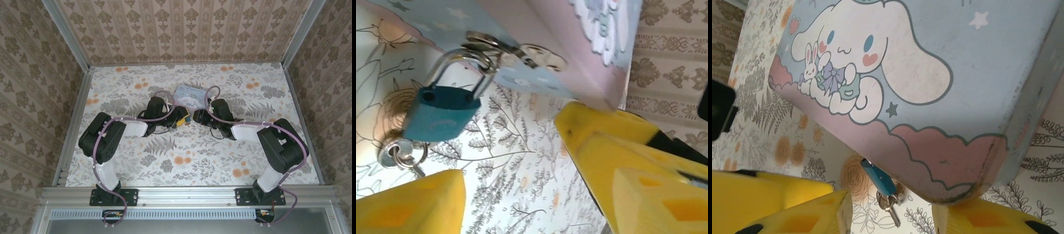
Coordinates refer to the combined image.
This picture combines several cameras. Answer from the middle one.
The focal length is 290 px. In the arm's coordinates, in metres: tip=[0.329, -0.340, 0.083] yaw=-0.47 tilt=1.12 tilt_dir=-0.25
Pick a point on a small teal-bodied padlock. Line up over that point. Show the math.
Small teal-bodied padlock: pixel (441, 113)
Where the gripper would land: (415, 145)
Error right in the image ≈ 0.000 m
Error up in the image ≈ 0.017 m
Image right, in the arm's axes = (cos(yaw), sin(yaw)) = (cos(-0.47), sin(-0.47)) = (0.892, -0.453)
Image up, in the arm's axes = (-sin(yaw), cos(yaw)) = (0.453, 0.892)
Move = error right × image right + error up × image up = 0.000 × (0.892, -0.453) + 0.017 × (0.453, 0.892) = (0.008, 0.015) m
New position = tip + move = (0.329, -0.340) + (0.008, 0.015) = (0.337, -0.325) m
Distance to move = √(0.008² + 0.015²) = 0.017 m
Lined up before the move (within 0.02 m)? 0.017 < 0.02, so yes
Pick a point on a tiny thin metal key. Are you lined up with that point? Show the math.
Tiny thin metal key: pixel (413, 161)
Where the gripper would land: (415, 145)
Error right in the image ≈ 0.005 m
Error up in the image ≈ -0.013 m
Image right, in the arm's axes = (cos(yaw), sin(yaw)) = (cos(-0.47), sin(-0.47)) = (0.892, -0.453)
Image up, in the arm's axes = (-sin(yaw), cos(yaw)) = (0.453, 0.892)
Move = error right × image right + error up × image up = 0.005 × (0.892, -0.453) + (-0.013) × (0.453, 0.892) = (-0.001, -0.014) m
New position = tip + move = (0.329, -0.340) + (-0.001, -0.014) = (0.328, -0.354) m
Distance to move = √((-0.001)² + (-0.014)²) = 0.014 m
Lined up (within 0.02 m)? 0.014 < 0.02, so yes
